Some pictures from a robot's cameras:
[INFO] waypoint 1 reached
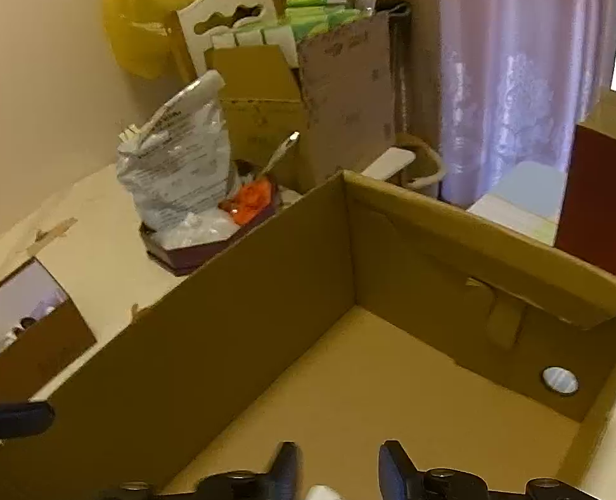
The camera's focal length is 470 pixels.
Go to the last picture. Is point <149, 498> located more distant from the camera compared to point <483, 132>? No
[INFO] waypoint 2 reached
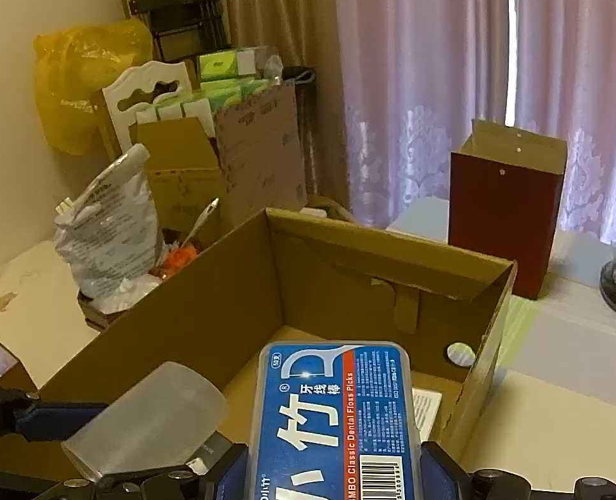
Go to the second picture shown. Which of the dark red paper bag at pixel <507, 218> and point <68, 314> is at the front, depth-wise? dark red paper bag at pixel <507, 218>
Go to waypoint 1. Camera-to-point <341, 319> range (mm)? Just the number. 383
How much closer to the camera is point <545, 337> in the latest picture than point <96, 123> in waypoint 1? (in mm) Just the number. 948
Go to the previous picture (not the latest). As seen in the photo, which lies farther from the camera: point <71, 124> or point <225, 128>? point <71, 124>
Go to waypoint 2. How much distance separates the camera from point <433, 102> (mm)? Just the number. 1457
